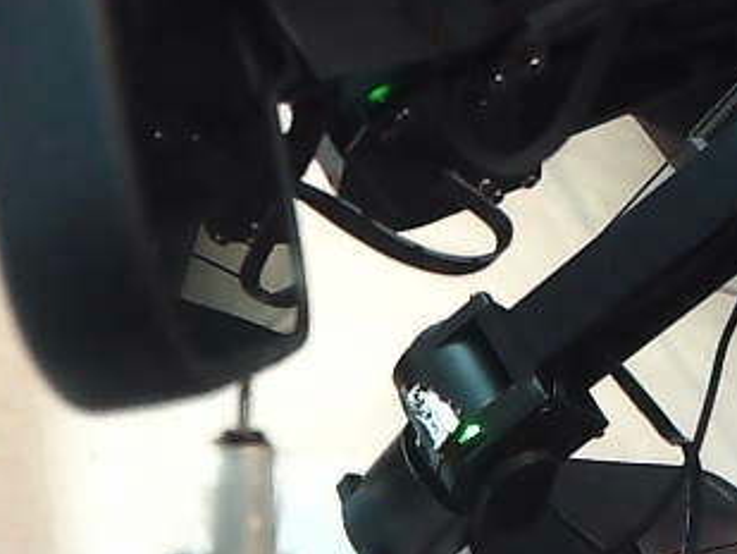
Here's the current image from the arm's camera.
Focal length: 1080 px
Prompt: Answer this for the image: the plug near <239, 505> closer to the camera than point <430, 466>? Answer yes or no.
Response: Yes

